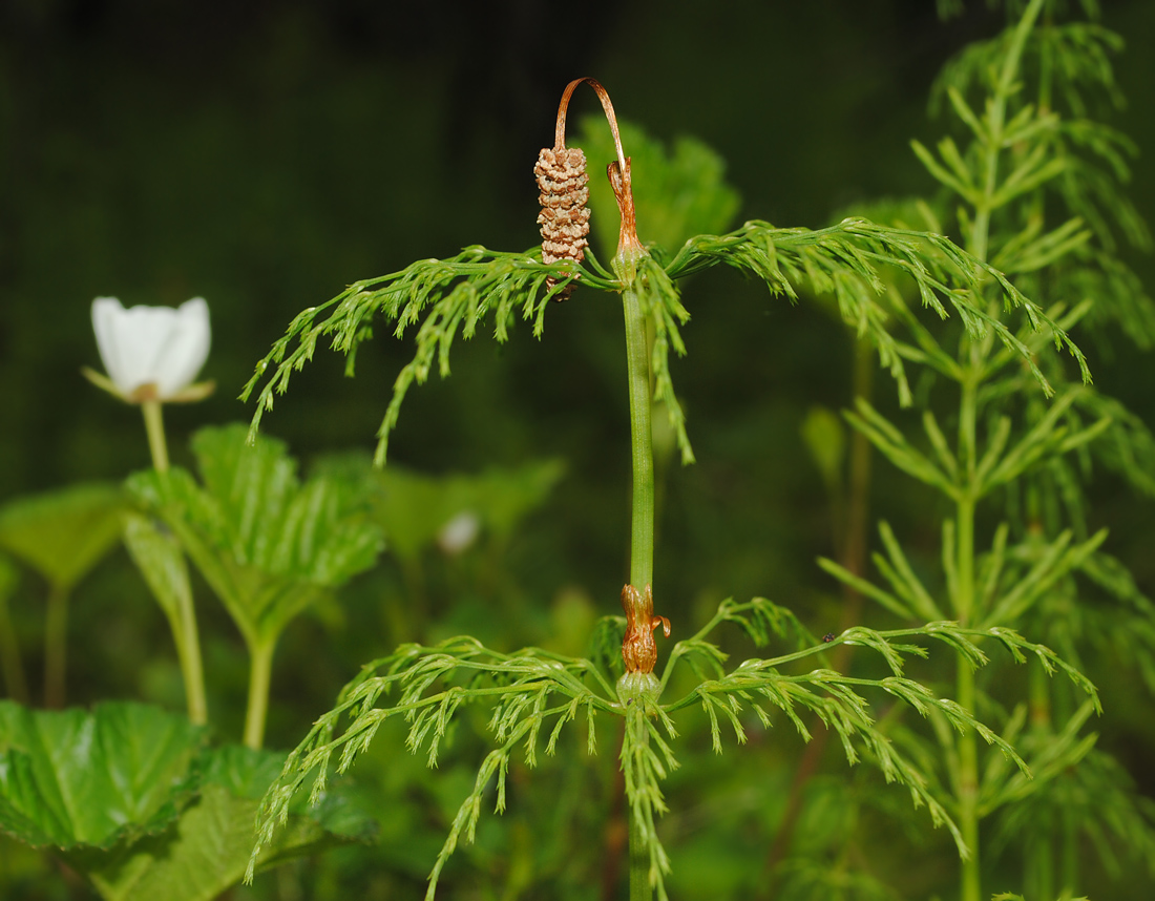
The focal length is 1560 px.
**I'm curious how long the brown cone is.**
roughly 1.9cm

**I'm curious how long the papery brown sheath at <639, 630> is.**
roughly 1.1cm

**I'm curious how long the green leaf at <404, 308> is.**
roughly 4.6cm

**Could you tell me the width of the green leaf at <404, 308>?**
roughly 1.4cm

